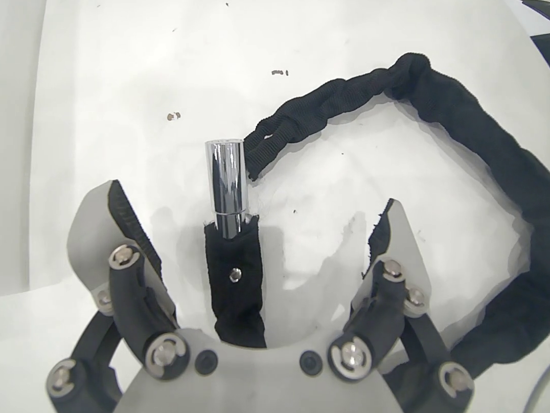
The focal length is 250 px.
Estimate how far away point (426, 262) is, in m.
0.137
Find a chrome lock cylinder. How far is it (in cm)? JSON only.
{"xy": [225, 173], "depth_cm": 11.3}
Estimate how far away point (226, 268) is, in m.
0.122
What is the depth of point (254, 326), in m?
0.119
